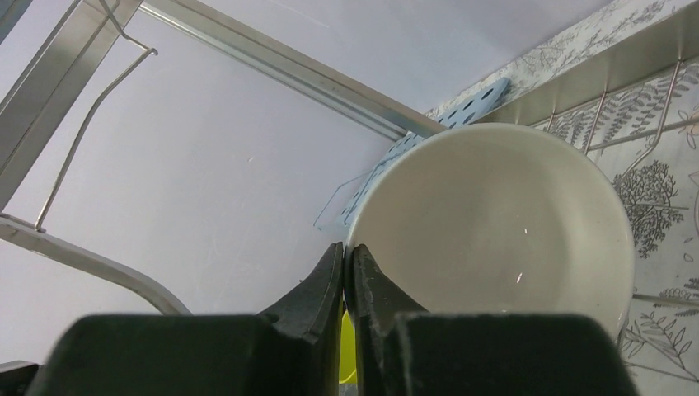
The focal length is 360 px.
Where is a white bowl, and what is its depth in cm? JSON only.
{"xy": [491, 224], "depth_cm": 18.8}
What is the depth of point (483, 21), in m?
0.41
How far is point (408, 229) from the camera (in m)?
0.18
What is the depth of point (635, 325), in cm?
18.5
